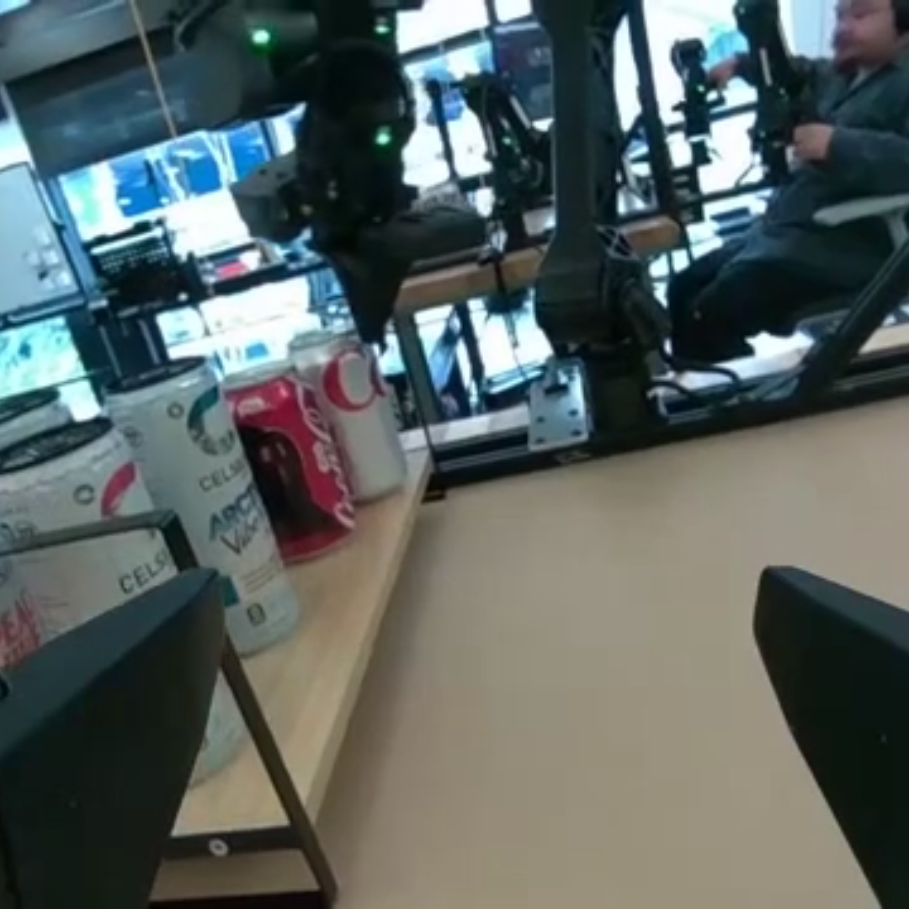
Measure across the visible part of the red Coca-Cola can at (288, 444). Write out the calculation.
Real span: about 12.3 cm
Edges: (262, 368), (326, 549)
Span in pixels = sqrt((326 - 262)^2 + (549 - 368)^2) = 192 px
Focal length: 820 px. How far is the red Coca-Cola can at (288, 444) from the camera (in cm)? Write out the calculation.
Distance = focal length * real span / span in pixels = 820 * 12.3 / 192 = 52.5 cm
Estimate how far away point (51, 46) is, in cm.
416.3
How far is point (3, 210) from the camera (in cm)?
421.7
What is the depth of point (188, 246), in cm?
433.0
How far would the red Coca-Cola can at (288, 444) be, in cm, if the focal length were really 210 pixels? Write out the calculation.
Distance = focal length * real span / span in pixels = 210 * 12.3 / 192 = 13.5 cm
